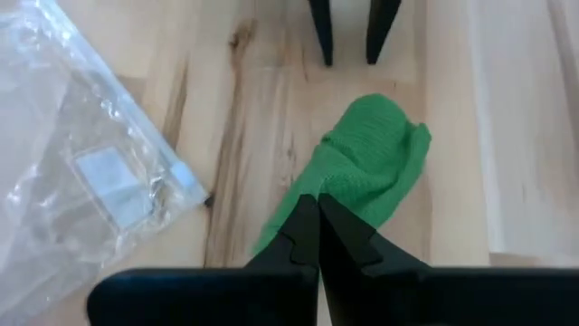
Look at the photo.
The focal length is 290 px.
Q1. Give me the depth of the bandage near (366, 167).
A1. Its depth is about 5.3in.

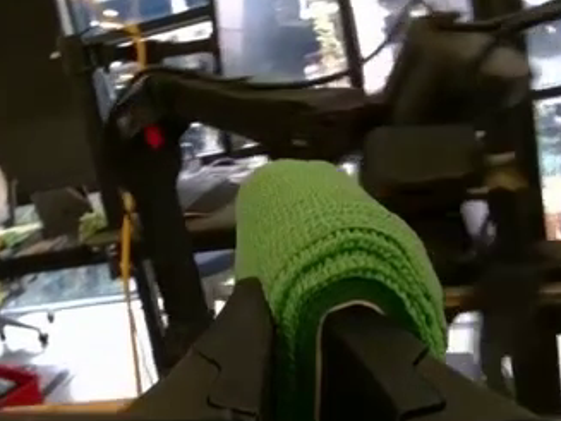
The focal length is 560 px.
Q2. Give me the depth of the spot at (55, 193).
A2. Its depth is about 90.1in.

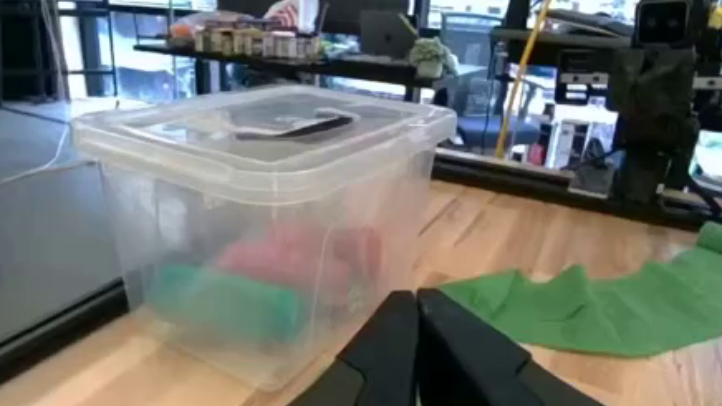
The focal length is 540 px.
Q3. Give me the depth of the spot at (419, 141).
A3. Its depth is about 15.5in.

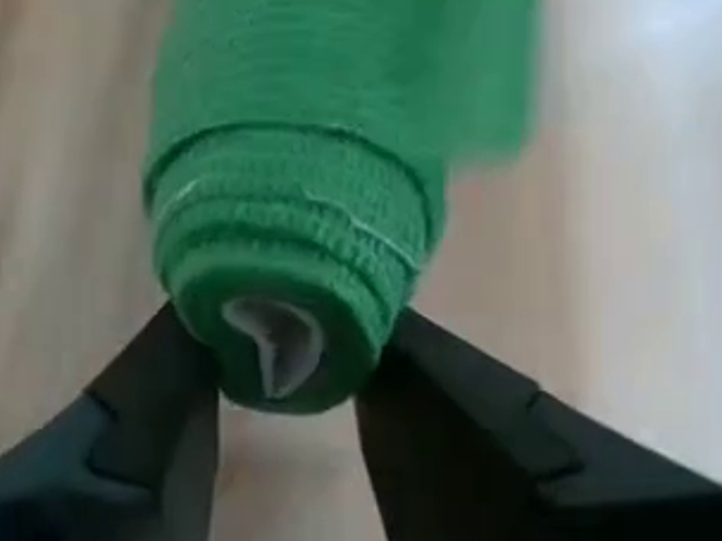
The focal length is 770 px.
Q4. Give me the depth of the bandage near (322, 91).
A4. Its depth is about 3.3in.

